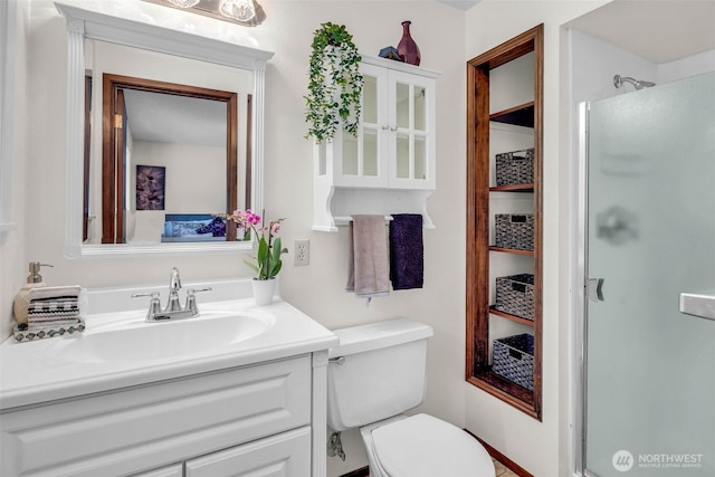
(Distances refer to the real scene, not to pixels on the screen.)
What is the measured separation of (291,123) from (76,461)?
129cm

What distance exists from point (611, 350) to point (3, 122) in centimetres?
210

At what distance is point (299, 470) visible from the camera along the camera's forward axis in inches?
42.5

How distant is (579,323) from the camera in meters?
1.55

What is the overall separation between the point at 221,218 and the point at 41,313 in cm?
62

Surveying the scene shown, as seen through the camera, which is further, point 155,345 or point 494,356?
point 494,356

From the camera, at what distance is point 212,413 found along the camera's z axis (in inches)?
37.5

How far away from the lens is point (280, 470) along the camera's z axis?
105cm

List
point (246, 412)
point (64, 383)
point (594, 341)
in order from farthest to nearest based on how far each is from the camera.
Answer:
point (594, 341) > point (246, 412) > point (64, 383)

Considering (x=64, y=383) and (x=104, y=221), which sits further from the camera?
(x=104, y=221)

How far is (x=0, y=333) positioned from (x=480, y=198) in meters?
1.94

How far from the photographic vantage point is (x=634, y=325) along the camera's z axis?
1.38 meters

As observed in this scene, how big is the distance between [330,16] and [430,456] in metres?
1.81

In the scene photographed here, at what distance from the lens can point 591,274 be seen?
4.95 ft

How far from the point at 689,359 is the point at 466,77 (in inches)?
61.8

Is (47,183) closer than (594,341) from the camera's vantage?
Yes

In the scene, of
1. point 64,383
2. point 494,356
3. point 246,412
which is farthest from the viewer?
point 494,356

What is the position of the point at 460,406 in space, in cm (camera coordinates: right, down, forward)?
(56, 91, 206)

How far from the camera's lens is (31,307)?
3.46 ft

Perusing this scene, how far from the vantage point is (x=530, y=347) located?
2.12m

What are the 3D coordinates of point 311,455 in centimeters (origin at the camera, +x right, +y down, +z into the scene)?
(-13, 63, 110)

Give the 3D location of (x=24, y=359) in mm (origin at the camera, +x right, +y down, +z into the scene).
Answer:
(-799, 289, 903)

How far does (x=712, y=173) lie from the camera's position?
3.86 ft
